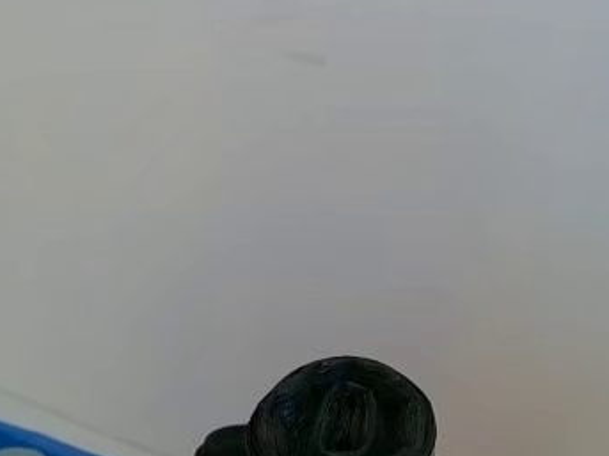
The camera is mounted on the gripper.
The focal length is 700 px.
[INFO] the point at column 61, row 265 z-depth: 25.3 inches.
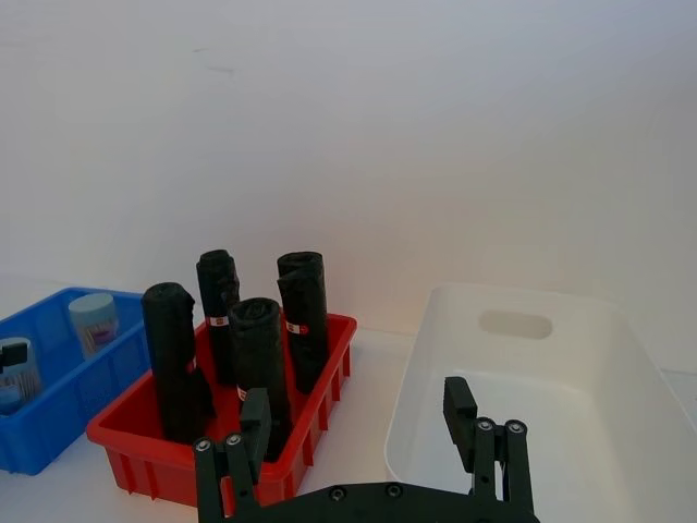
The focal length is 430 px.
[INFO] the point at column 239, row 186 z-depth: 23.6 inches.
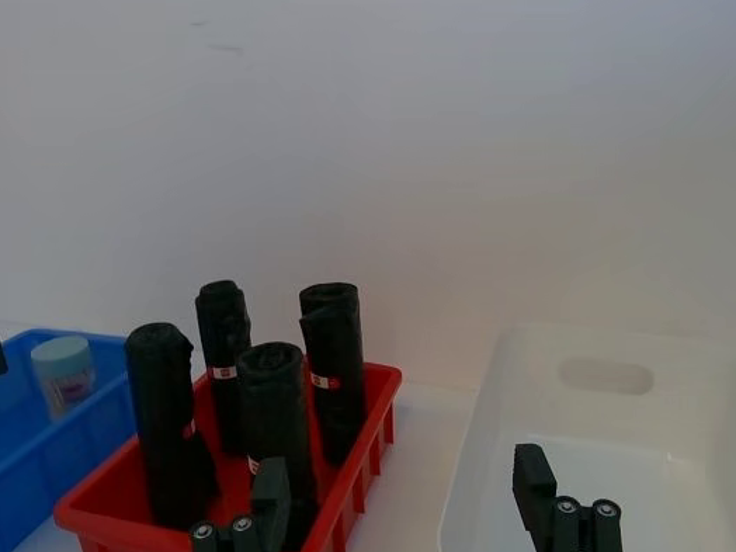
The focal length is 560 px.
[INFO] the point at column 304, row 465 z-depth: 14.2 inches.
